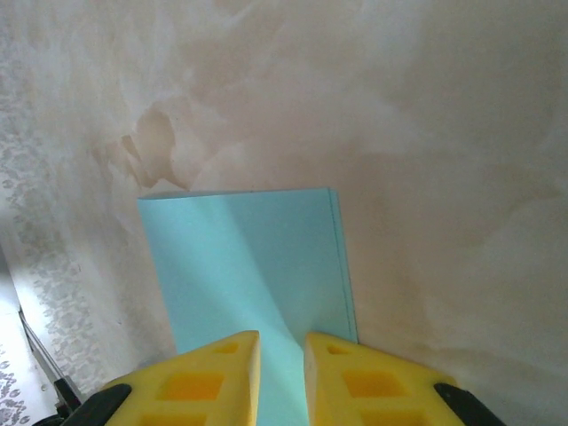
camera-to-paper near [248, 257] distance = 100 mm
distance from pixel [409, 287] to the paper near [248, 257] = 47 mm
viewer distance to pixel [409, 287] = 68 mm
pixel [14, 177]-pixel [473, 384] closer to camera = pixel [473, 384]
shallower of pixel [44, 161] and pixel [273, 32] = pixel [273, 32]
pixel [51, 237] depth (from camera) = 269 mm
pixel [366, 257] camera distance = 73 mm
